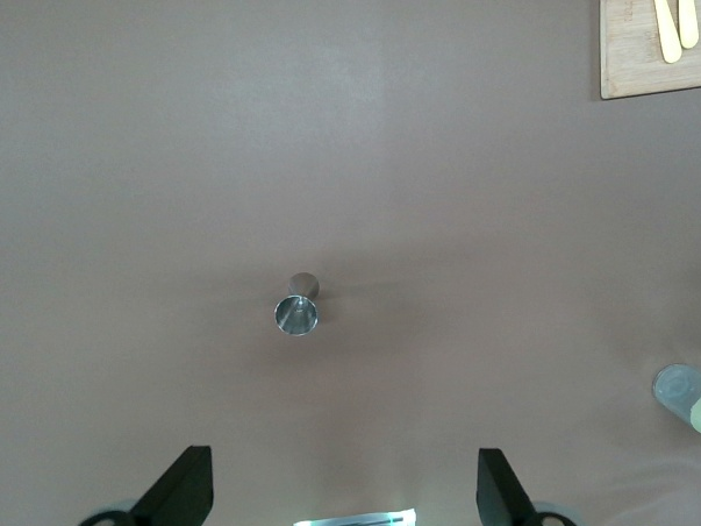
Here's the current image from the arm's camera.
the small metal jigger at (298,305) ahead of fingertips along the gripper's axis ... 0.345 m
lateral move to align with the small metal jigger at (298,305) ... left 0.078 m
